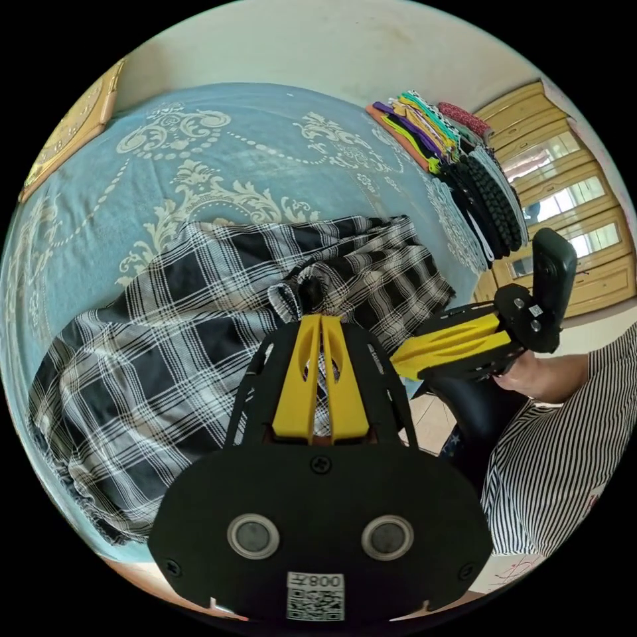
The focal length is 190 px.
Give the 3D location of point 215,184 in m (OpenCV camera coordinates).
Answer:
(-0.152, -0.201, 0.198)

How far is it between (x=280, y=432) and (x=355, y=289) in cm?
21.0

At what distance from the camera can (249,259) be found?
0.190m

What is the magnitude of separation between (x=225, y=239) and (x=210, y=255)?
0.082 feet

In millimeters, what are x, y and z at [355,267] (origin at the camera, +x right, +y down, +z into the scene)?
(48, -78, 247)

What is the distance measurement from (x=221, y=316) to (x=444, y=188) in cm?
88.3

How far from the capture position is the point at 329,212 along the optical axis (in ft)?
0.911

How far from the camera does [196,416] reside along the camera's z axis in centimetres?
14.4

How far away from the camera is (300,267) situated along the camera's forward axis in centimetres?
21.9

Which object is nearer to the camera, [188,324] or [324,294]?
[188,324]

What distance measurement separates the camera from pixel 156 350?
135mm

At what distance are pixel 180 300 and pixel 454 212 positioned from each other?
2.974 ft

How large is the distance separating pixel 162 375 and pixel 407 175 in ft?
2.541

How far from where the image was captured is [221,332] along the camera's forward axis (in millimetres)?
169

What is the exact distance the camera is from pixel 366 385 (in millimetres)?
78

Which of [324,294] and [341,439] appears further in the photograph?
[324,294]

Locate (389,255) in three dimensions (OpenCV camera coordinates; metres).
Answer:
(0.120, -0.120, 0.301)

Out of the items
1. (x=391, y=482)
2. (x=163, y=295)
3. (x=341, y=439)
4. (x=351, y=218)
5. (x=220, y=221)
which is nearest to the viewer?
(x=391, y=482)

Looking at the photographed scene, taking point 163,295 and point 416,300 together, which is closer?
point 163,295

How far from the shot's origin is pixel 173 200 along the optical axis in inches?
6.64

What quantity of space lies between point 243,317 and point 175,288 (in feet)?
0.257

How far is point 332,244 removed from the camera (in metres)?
0.248

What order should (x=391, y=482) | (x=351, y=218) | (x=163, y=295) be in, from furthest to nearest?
1. (x=351, y=218)
2. (x=163, y=295)
3. (x=391, y=482)
